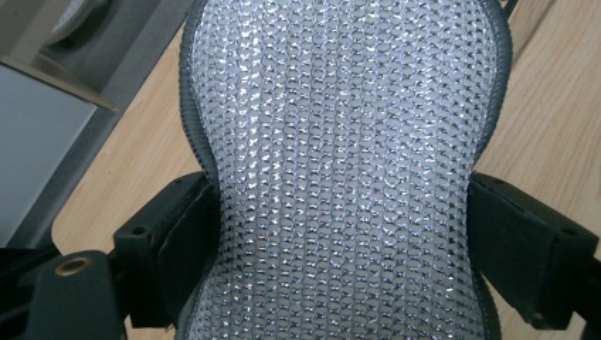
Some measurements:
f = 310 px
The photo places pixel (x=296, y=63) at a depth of eighty millimetres.
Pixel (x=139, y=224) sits sixty-five millimetres from the camera.
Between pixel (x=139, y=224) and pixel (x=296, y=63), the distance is fifty-four millimetres.
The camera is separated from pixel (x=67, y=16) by one thousand four hundred five millimetres.
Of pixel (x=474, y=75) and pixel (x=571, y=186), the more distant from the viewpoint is pixel (x=571, y=186).
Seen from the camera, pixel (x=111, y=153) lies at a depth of four hundred three millimetres.
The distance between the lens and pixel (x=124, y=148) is three hundred ninety-seven millimetres.
